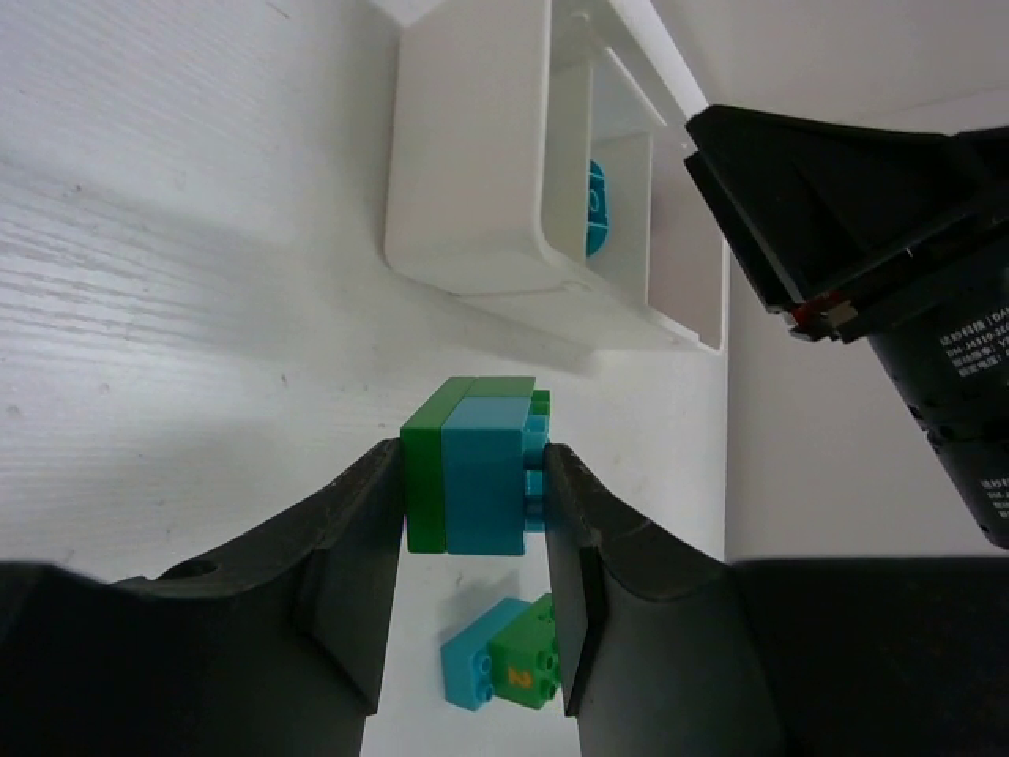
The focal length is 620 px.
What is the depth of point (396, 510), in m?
0.13
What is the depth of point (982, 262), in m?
0.19
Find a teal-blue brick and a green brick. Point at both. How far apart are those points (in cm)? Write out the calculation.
Teal-blue brick: at (464, 653), depth ≈ 31.6 cm
Green brick: at (421, 432), depth ≈ 13.9 cm
Gap across the image ≈ 12.7 cm
Depth gap = 31.6 - 13.9 = 17.7 cm
Straight-line distance = sqrt(gap across the image^2 + depth gap^2) = sqrt(12.7^2 + 17.7^2) = 21.8 cm
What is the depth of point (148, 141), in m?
0.20
